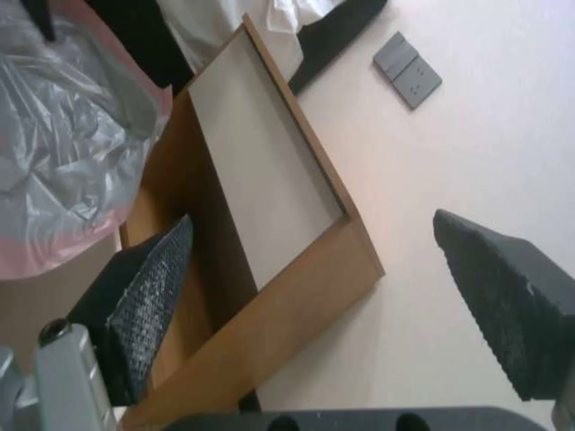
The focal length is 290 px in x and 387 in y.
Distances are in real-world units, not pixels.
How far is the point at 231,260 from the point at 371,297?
38.4 cm

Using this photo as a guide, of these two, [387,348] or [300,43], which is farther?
[300,43]

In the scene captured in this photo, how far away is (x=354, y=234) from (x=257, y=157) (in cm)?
18.7

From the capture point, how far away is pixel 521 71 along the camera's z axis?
0.661m

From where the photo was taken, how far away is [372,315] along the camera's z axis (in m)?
0.663

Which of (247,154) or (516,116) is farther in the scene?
(516,116)

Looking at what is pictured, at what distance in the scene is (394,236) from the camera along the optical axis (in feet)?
2.251

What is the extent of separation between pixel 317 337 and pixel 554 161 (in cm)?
57.9

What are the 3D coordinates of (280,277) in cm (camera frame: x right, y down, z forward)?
(-1.2, 6.8, 41.9)

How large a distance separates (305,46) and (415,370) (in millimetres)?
687

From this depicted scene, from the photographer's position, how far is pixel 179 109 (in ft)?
2.055

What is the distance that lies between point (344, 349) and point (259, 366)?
19.7 centimetres

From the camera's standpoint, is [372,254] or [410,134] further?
[410,134]

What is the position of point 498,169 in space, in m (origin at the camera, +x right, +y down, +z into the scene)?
(0.461, -0.073, 0.632)

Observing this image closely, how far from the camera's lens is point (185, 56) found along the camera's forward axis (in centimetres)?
62.3

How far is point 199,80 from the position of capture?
23.52 inches

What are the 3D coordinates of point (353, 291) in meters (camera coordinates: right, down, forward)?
(0.138, 0.123, 0.612)

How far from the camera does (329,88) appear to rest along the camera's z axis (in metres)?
0.858

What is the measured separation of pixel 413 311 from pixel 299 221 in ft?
1.189

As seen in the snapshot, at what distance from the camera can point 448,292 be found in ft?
2.015

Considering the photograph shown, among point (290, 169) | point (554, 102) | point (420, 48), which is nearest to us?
point (290, 169)

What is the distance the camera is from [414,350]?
61.3 cm

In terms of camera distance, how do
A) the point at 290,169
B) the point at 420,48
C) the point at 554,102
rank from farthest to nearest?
the point at 420,48, the point at 554,102, the point at 290,169
